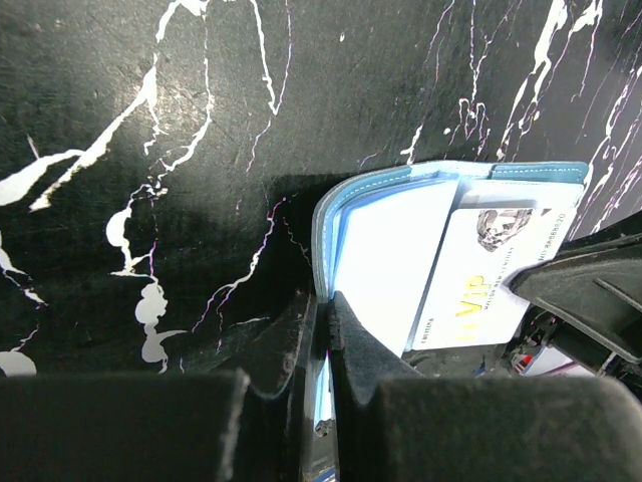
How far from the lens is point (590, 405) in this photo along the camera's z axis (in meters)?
0.032

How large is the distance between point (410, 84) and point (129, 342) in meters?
0.114

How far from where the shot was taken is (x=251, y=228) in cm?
12.6

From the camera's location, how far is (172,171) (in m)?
0.102

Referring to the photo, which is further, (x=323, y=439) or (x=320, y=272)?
(x=323, y=439)

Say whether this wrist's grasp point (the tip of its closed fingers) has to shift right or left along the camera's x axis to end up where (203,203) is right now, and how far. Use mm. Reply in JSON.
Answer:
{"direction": "left", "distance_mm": 30}

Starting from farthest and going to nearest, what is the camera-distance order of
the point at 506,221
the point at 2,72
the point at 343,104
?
the point at 506,221 > the point at 343,104 > the point at 2,72

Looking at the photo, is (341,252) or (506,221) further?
(506,221)

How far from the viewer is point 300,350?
9.1cm

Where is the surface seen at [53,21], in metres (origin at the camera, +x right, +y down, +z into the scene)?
(-0.046, -0.037, 0.074)

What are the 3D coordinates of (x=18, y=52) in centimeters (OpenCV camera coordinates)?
(-5.1, -3.2, 7.3)

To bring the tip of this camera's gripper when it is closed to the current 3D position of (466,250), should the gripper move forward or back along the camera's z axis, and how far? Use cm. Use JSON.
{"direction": "forward", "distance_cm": 3.2}

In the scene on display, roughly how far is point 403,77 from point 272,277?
0.076 meters

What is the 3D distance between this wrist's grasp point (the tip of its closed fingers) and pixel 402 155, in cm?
5.8

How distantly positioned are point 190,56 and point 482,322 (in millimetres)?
181

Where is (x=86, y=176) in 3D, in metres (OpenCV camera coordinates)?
(-0.048, -0.013, 0.090)

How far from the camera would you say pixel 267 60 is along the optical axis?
0.103m

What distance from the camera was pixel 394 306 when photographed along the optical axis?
183 millimetres

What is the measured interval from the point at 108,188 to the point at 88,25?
0.032m

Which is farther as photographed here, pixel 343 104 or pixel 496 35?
pixel 496 35

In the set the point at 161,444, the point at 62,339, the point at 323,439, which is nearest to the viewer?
the point at 161,444

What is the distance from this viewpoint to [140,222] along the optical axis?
0.338 feet

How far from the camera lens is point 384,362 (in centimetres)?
8.5

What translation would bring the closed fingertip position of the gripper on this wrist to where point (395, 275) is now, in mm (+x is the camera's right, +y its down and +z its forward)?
(30, -6, 22)

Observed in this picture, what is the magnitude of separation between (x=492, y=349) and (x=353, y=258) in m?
0.282

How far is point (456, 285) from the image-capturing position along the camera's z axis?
19.3 centimetres

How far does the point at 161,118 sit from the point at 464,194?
0.379 feet
